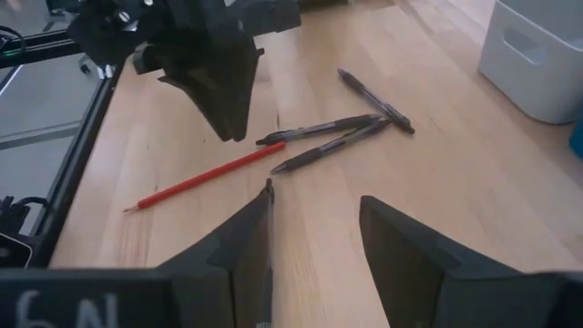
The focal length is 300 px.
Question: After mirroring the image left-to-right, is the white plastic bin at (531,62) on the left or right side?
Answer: Left

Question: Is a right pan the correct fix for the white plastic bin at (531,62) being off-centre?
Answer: Yes

